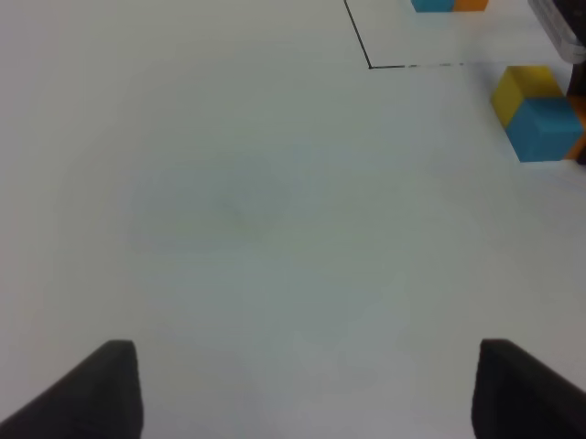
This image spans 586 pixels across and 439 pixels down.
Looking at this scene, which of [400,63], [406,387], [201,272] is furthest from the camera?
[400,63]

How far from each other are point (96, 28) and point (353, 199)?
28.6 centimetres

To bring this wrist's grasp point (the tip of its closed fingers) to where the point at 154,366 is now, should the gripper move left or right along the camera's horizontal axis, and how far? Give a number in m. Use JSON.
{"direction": "left", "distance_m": 0.090}

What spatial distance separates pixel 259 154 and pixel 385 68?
169mm

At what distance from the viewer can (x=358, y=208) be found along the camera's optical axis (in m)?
0.427

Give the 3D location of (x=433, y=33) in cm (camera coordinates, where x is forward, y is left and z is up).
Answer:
(57.2, -13.9, 19.4)

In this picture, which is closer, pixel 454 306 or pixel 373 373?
pixel 373 373

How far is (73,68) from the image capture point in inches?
18.68

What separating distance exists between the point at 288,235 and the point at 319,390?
115mm

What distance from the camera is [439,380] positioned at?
353mm

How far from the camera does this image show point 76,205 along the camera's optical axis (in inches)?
15.55

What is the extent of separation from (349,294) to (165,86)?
0.242 metres

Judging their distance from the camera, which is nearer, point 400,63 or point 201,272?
point 201,272

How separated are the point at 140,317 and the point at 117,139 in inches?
6.14

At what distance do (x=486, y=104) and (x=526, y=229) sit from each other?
0.140 metres

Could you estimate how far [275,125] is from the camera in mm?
467

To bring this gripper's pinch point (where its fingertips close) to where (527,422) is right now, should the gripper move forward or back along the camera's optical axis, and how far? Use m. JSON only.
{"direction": "back", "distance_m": 0.024}

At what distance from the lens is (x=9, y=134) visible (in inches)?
16.70

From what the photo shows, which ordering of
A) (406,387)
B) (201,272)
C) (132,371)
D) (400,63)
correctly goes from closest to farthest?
(132,371) < (406,387) < (201,272) < (400,63)

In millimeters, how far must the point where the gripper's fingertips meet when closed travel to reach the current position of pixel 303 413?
223

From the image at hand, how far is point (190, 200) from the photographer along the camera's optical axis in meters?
0.411

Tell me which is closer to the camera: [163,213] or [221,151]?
[163,213]

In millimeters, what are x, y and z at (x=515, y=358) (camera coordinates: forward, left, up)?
(109, -42, -26)

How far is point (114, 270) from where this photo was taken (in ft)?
1.212

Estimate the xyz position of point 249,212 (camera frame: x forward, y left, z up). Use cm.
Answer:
(41.1, 3.6, 0.8)

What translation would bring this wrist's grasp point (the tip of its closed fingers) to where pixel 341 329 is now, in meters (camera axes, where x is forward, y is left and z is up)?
(0.242, -0.025, -0.040)

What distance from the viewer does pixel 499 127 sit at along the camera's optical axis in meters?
0.501
